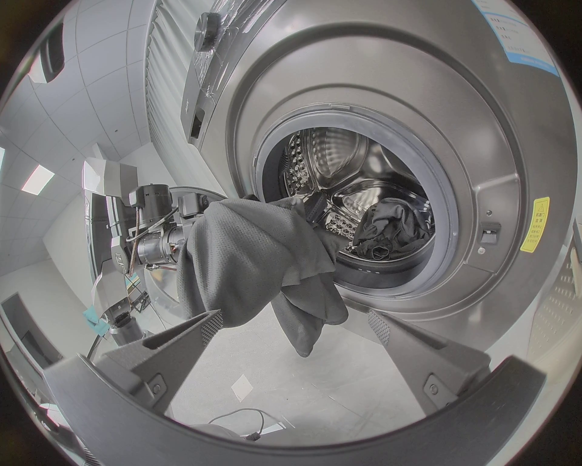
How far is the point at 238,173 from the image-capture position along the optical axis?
306 millimetres

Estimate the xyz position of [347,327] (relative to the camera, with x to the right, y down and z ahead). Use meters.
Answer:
(0.196, 0.333, 0.487)

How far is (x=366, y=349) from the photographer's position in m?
0.415

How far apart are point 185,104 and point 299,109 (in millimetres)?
300

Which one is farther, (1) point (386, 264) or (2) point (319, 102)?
(1) point (386, 264)

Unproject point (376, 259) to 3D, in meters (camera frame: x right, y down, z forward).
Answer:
(0.181, 0.058, 0.308)

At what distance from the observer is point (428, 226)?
0.250 m

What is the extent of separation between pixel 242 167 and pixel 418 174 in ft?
0.910

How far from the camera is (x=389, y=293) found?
9.29 inches

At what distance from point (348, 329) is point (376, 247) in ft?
1.198

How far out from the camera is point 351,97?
0.340 feet

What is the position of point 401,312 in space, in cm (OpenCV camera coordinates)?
(20.2, 14.9, 23.6)

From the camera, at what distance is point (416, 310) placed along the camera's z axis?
206 millimetres

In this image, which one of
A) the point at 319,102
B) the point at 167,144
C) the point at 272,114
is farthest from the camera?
the point at 167,144

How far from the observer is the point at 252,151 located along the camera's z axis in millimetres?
236

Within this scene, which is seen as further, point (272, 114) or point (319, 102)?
point (272, 114)

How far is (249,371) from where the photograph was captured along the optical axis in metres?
0.525

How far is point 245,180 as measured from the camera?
0.309 metres

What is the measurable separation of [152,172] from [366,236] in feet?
12.000

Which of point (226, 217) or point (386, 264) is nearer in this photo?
point (226, 217)

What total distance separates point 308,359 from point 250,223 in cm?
59.0

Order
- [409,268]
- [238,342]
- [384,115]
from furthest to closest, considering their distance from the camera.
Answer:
[238,342]
[409,268]
[384,115]

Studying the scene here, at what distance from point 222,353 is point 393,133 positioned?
1011mm
